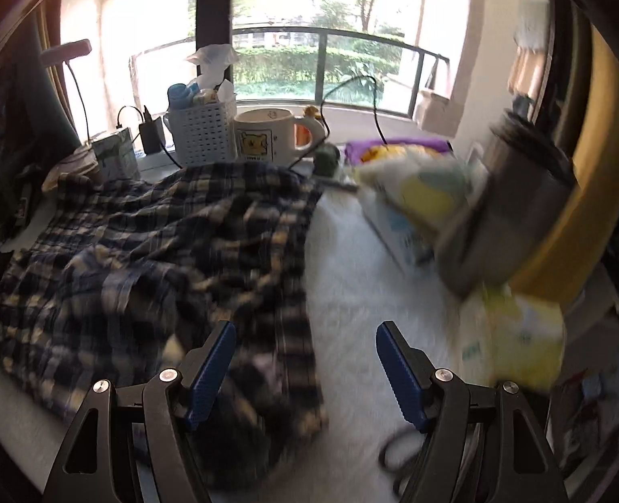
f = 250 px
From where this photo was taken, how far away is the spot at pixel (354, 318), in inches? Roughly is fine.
8 inches

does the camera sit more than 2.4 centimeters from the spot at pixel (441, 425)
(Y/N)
Y

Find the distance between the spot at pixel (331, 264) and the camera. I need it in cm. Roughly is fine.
23 centimeters

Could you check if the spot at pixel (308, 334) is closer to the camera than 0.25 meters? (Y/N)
Y

